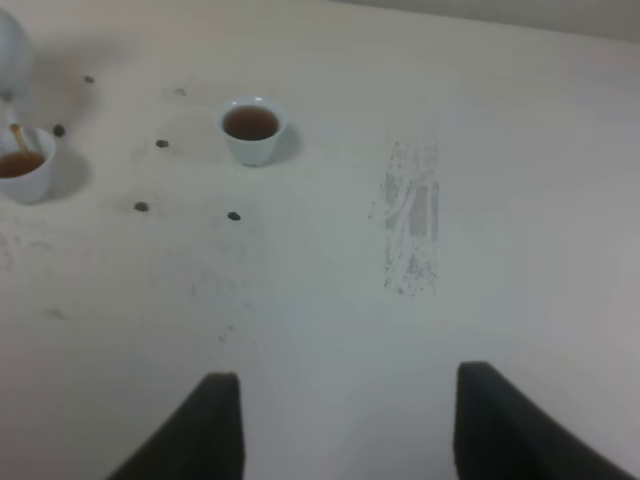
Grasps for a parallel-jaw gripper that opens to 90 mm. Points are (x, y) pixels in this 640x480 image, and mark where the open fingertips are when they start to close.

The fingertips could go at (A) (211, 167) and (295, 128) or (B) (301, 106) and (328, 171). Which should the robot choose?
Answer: A

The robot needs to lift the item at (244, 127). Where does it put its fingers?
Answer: [[205, 149], [301, 144]]

